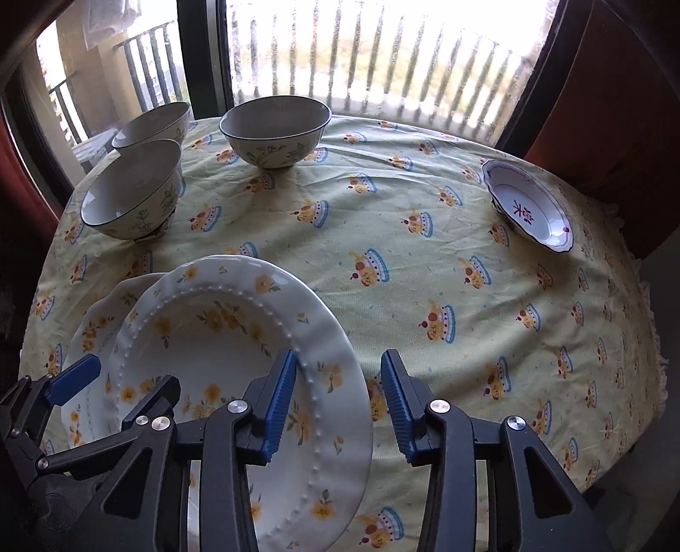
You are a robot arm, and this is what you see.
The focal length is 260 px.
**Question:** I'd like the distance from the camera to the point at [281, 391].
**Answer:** approximately 9.3 cm

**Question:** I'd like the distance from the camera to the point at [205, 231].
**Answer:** approximately 24.0 cm

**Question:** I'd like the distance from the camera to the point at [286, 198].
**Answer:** approximately 26.8 cm

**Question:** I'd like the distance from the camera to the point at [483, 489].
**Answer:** approximately 15.2 cm

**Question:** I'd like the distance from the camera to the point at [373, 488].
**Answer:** approximately 15.4 cm

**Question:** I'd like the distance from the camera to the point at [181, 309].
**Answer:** approximately 15.4 cm

